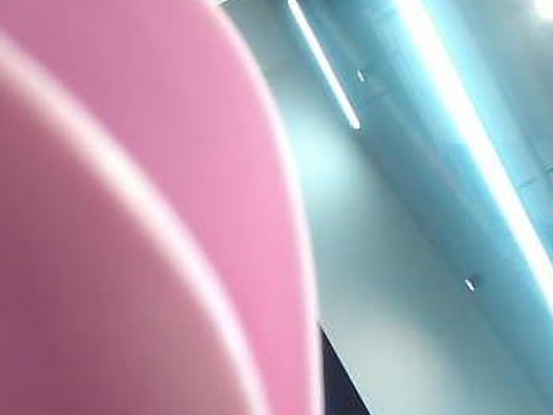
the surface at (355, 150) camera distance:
562.6 cm
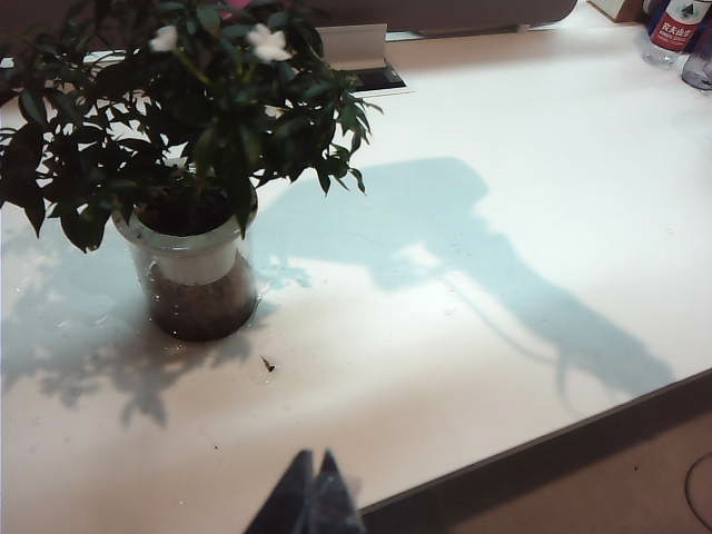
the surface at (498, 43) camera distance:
96.4 cm
